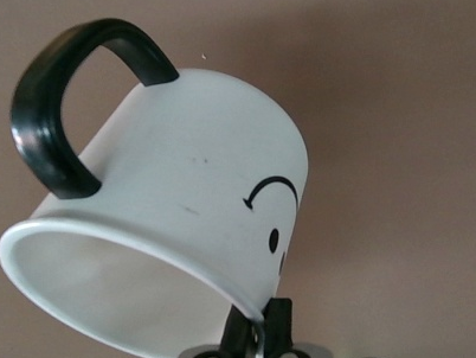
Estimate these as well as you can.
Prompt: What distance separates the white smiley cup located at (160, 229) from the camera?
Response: 12.9 centimeters

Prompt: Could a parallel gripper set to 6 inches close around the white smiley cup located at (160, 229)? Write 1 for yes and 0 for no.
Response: 1

